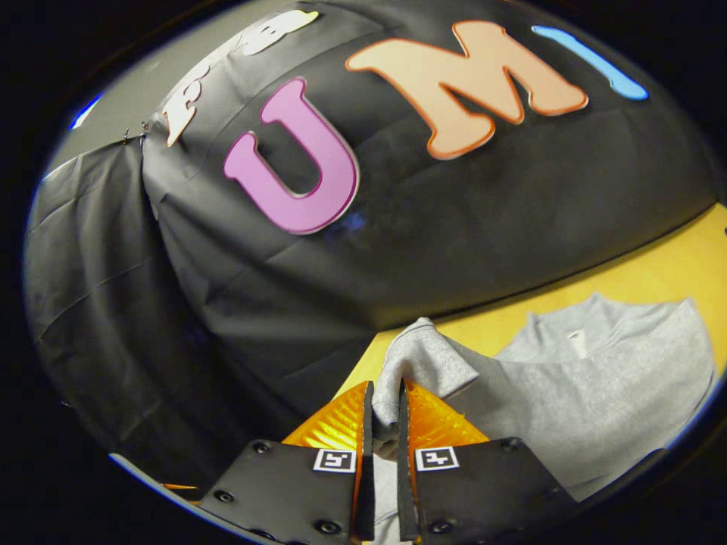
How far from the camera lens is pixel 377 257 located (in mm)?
473

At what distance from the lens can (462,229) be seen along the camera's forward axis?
15.84 inches

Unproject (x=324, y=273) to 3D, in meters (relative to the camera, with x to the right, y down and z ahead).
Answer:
(-0.081, 0.002, 0.497)

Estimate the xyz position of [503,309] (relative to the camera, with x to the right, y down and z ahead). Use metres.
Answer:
(0.273, 0.083, 0.415)

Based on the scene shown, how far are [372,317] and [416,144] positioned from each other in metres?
0.426

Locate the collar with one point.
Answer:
(581, 333)

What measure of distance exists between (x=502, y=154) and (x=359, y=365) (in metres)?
0.567

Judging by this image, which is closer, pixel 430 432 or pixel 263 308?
pixel 430 432

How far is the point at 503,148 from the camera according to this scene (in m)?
0.304

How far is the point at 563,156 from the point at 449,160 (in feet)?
0.691

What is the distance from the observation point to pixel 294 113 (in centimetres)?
35.9

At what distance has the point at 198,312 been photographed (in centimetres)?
55.9

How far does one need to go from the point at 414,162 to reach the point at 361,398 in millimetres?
404

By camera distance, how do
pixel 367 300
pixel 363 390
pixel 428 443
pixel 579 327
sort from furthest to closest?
1. pixel 367 300
2. pixel 579 327
3. pixel 363 390
4. pixel 428 443

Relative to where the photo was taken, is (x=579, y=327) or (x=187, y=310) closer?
(x=579, y=327)

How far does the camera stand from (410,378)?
0.434 feet

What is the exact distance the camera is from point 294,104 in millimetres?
350

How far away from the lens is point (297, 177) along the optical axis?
1.385ft
